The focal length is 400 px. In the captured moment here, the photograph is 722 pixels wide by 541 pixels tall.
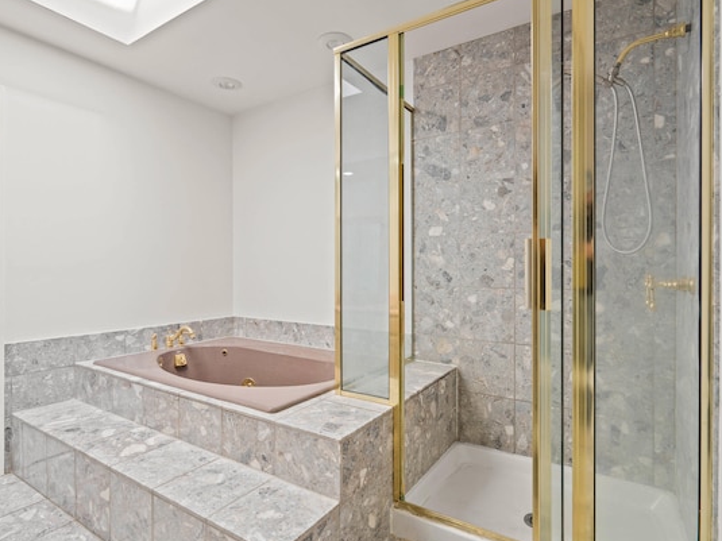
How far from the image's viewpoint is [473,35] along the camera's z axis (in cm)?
227

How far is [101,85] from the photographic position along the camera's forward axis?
2.61 metres

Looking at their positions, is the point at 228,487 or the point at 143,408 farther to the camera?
the point at 143,408

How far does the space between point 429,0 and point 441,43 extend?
27 centimetres

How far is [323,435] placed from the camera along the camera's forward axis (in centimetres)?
146

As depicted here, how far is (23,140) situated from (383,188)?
207cm

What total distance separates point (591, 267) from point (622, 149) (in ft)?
0.87

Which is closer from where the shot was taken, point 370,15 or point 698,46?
point 698,46

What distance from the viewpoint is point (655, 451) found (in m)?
0.81

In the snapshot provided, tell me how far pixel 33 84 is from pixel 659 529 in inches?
128

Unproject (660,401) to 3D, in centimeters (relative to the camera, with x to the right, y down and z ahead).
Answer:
(60, 26, 82)

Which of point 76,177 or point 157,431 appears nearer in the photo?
point 157,431

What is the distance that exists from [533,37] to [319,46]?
5.64 ft

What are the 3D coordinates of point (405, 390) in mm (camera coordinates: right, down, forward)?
(208, 566, 1900)

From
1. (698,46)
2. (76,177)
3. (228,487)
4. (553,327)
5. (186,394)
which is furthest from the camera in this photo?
(76,177)

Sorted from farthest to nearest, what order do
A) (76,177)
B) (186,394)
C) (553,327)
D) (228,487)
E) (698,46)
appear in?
(76,177) → (186,394) → (228,487) → (553,327) → (698,46)

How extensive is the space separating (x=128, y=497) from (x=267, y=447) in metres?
0.56

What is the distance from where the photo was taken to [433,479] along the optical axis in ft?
6.71

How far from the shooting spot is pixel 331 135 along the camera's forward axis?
295 centimetres

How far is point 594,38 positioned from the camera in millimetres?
833

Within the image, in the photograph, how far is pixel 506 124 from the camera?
91.1 inches

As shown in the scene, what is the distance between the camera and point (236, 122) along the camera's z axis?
137 inches

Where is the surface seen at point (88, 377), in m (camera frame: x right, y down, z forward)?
(-1.60, 0.63, 2.33)
